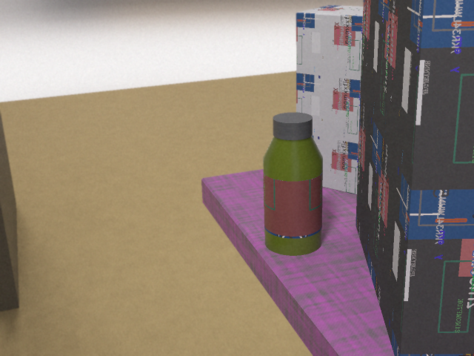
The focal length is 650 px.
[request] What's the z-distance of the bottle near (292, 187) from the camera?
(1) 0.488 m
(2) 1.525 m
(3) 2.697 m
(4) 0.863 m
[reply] 1
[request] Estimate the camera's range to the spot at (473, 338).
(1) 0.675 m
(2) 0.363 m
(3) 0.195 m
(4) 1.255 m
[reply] 2
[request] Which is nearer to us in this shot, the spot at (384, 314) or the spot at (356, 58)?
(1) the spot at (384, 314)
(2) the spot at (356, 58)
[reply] 1
